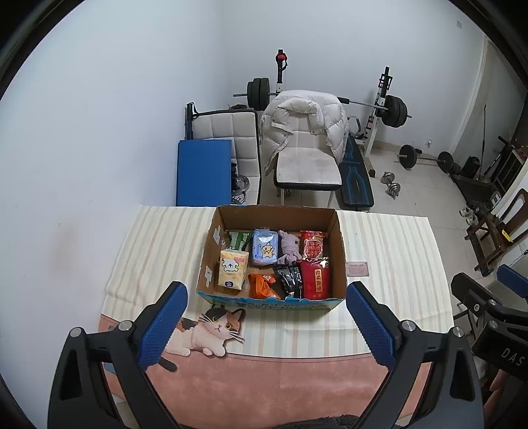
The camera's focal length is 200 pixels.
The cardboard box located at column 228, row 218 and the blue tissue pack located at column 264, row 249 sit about 14.2 cm from each other.
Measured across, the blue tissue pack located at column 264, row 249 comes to 7.2 cm.
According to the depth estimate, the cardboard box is 58.4 cm from the camera.
